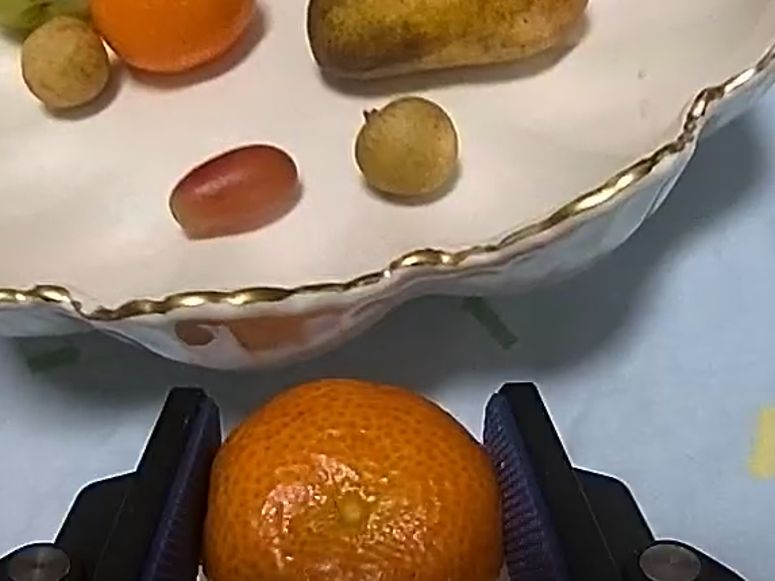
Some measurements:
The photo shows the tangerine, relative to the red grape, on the right.
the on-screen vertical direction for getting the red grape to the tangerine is down
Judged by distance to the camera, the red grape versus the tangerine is farther.
